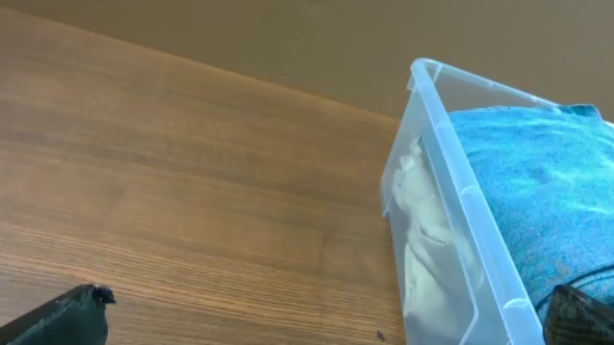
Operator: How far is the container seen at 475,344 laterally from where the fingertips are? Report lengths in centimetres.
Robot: right by 7.0
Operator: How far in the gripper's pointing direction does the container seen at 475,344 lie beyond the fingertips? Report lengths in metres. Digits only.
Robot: 0.081
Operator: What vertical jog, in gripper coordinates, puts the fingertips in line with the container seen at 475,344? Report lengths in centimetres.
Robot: down by 10.6
